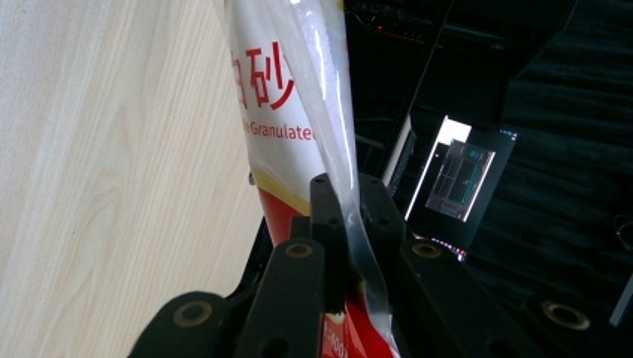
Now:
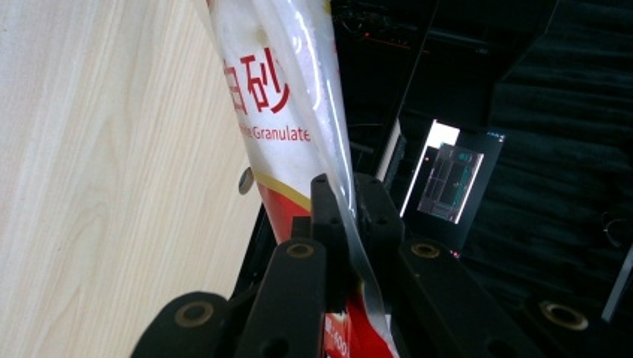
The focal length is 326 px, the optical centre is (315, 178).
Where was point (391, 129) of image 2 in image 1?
[402, 125]
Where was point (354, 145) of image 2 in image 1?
[363, 140]
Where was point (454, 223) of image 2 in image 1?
[462, 221]
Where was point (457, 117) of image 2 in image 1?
[469, 113]
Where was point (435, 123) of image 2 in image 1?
[446, 119]
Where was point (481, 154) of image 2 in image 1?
[492, 152]
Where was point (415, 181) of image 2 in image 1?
[424, 177]
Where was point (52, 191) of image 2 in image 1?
[68, 175]
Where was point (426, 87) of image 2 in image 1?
[438, 82]
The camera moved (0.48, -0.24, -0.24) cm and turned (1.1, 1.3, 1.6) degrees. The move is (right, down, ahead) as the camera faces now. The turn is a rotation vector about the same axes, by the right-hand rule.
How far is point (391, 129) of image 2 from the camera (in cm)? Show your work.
In image 1: (402, 125)
Lens distortion: small
With the camera's turn undone = (402, 125) rotated by (-1.1, -1.3, -1.6) degrees = (392, 129)
Disparity in x = 392 − 391 = 1 px, too small to triangulate
Depth ≈ 125.2 cm
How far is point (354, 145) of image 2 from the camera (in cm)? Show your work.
In image 1: (363, 140)
Lens distortion: small
With the camera's turn undone = (363, 140) rotated by (-1.1, -1.3, -1.6) degrees = (354, 145)
Disparity in x = 354 − 354 = 0 px, too small to triangulate
Depth ≈ 172.0 cm
